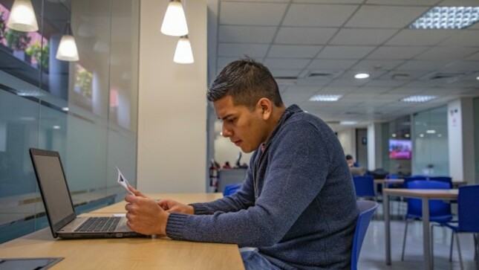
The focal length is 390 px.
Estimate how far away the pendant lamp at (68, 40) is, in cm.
199.1
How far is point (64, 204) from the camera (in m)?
1.159
